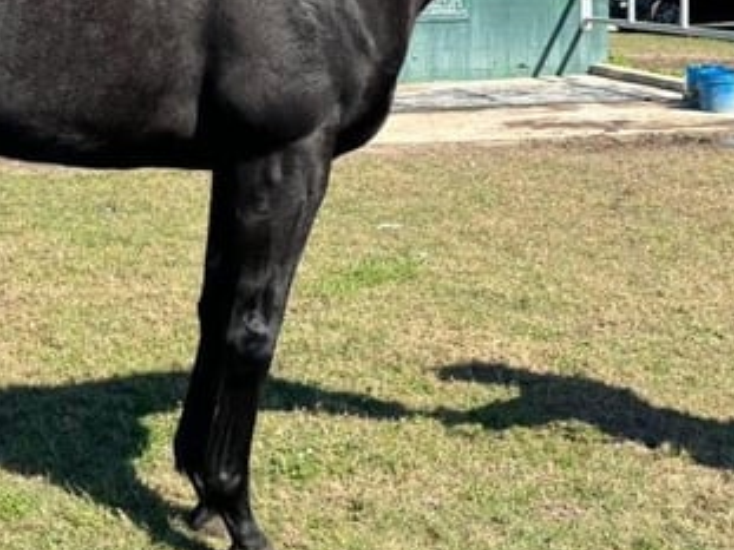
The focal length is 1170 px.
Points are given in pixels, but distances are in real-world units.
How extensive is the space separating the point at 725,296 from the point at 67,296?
3.10m

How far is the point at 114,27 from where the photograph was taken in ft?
9.18

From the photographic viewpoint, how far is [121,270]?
6118 millimetres

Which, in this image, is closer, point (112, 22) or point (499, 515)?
point (112, 22)

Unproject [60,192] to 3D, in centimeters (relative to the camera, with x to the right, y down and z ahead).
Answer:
(-217, -57, 815)

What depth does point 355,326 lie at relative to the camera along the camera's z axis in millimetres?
5292

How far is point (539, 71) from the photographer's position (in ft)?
53.0

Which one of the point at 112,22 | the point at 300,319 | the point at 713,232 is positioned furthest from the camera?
the point at 713,232

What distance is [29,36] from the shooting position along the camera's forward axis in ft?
9.03

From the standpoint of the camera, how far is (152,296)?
18.7ft

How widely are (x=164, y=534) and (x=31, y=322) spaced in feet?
6.96

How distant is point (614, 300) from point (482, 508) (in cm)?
238

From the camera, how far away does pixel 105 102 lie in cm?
285

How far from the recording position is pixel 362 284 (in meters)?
5.98

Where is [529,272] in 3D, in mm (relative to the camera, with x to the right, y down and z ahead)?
(810, -26, 6253)

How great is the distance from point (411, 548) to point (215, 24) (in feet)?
4.99

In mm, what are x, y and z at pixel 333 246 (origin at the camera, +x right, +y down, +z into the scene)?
(-193, -164, 6739)

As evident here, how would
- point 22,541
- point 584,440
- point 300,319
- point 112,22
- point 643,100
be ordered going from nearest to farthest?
1. point 112,22
2. point 22,541
3. point 584,440
4. point 300,319
5. point 643,100

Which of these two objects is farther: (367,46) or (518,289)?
(518,289)

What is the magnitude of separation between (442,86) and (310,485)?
11951 mm

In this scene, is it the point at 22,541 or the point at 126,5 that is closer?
the point at 126,5

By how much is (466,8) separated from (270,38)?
13.3 metres

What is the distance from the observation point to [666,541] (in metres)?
3.49
